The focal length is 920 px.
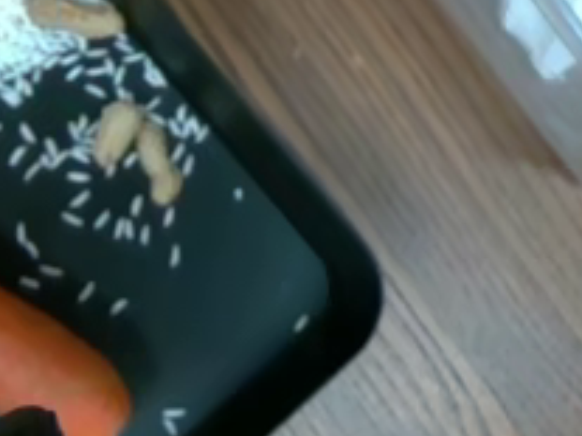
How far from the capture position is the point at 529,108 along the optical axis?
0.338 m

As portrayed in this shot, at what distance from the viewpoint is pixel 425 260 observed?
0.342 meters

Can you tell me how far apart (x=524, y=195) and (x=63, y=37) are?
17.3 cm

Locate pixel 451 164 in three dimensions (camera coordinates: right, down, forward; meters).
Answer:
(0.061, -0.020, 0.343)

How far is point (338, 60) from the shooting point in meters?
0.338

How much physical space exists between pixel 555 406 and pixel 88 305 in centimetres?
17.2

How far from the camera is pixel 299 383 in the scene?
0.322 m

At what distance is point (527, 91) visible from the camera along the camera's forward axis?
0.325 m

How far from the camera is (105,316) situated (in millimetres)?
325

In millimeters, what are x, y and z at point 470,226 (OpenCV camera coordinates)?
(68, 4, 344)

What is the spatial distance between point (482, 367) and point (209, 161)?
0.411 feet

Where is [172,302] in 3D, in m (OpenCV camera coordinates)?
(-0.037, 0.028, 0.327)

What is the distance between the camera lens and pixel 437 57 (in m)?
0.344

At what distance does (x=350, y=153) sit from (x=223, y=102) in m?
0.052

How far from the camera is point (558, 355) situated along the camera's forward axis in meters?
0.348

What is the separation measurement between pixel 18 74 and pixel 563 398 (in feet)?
0.741

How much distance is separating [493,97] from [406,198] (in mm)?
53

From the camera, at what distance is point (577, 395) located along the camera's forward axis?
0.349 m
